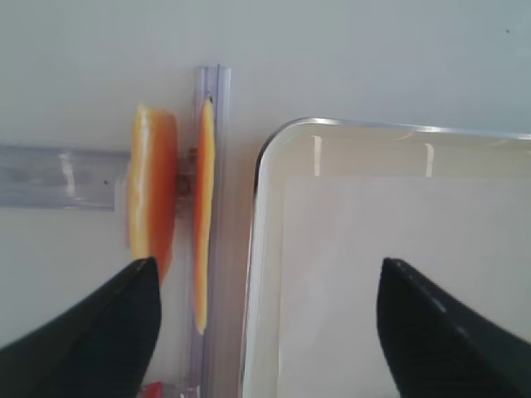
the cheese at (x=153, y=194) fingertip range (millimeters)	56
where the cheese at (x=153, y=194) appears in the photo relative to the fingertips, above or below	above
